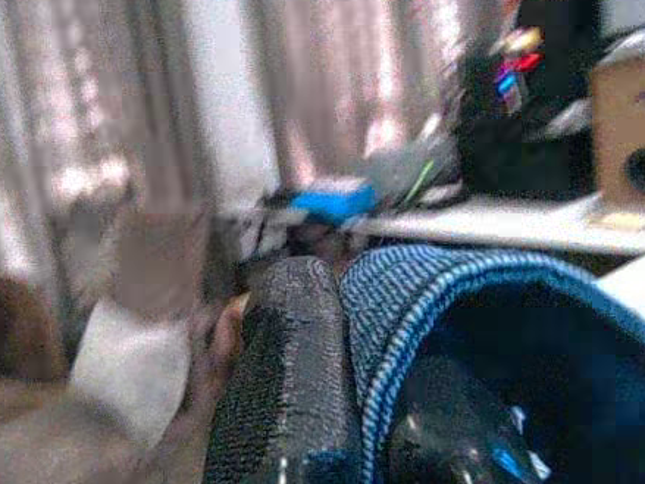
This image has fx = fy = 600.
Which one is more distant from the lens: the spot at (569, 437) or the spot at (467, 383)?
(1) the spot at (467, 383)
(2) the spot at (569, 437)
(2)
What's the length of the vector from the spot at (304, 372) to the spot at (522, 262)?
(1) 3.5 centimeters
(2) 6.7 centimeters
(1)
Compute the depth of the spot at (376, 293) in camera coordinates.
(1) 7.7 centimeters
(2) 15.3 centimeters
(1)
The spot at (376, 293) is how far from the spot at (467, 383)? (Unit: cm)
1.6 centimeters
Tell me the distance from the viewpoint to the spot at (304, 372).
(1) 6.3 centimeters
(2) 3.8 centimeters
(3) 2.3 centimeters
(1)
Depth estimate for the spot at (300, 278), please.
(1) 3.7 centimeters
(2) 36.7 centimeters
(3) 17.1 centimeters
(4) 8.0 centimeters
(4)
